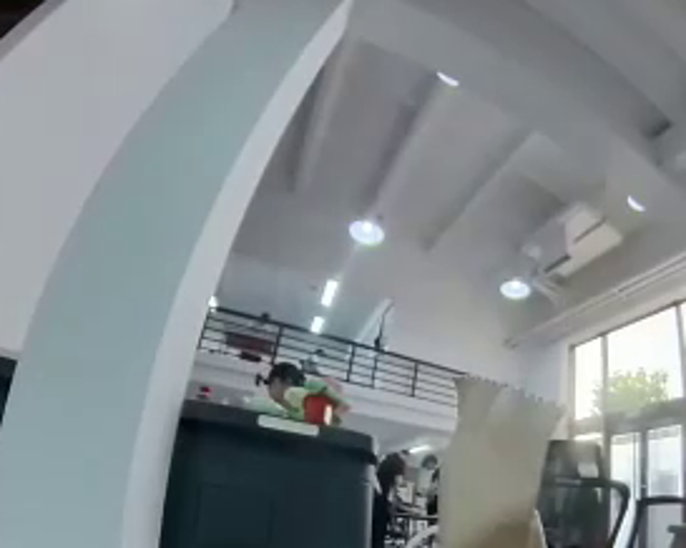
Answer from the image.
<question>need distance the spot at x=569, y=262 to the spot at x=378, y=214
(A) 1.0 m
(B) 3.3 m
(C) 5.9 m
(D) 1.9 m</question>
<answer>B</answer>
<question>Which is nearer in depth, the spot at x=644, y=436 or the spot at x=378, y=214?
(A) the spot at x=644, y=436
(B) the spot at x=378, y=214</question>
<answer>A</answer>
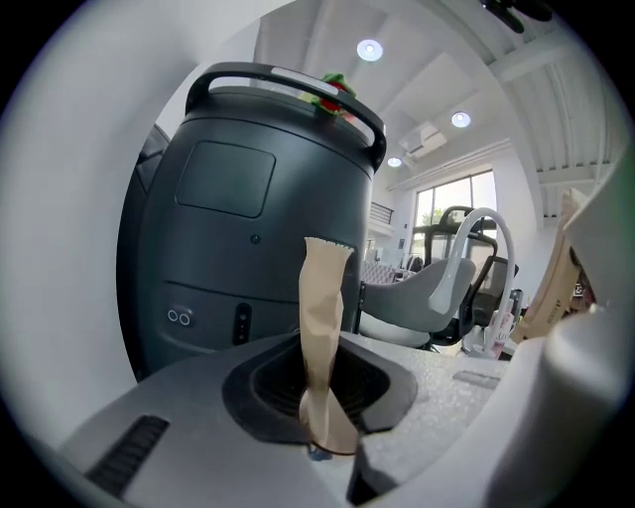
<question>need distance the spot at x=441, y=190 to the spot at x=259, y=286
(A) 13.5 m
(B) 3.3 m
(C) 6.7 m
(D) 1.6 m</question>
<answer>C</answer>
<question>Which is nearer in depth, the spot at x=308, y=132 or the spot at x=441, y=190?
(A) the spot at x=308, y=132
(B) the spot at x=441, y=190</question>
<answer>A</answer>
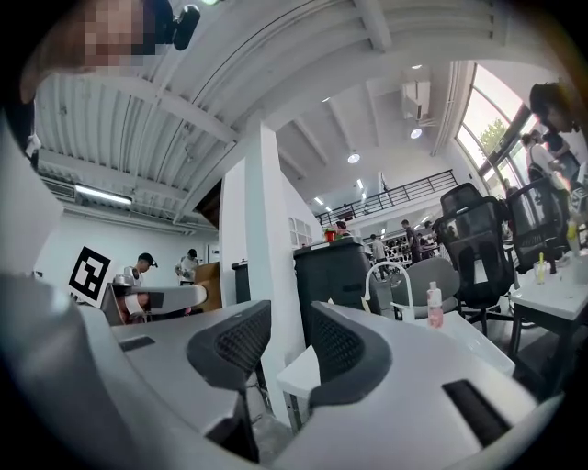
<question>need distance the spot at x=404, y=125 to the spot at x=385, y=159
(A) 1.7 m
(B) 3.2 m</question>
<answer>A</answer>
<question>Which is nearer in depth, the spot at x=338, y=123 or the spot at x=385, y=159?
(A) the spot at x=385, y=159
(B) the spot at x=338, y=123</question>
<answer>B</answer>
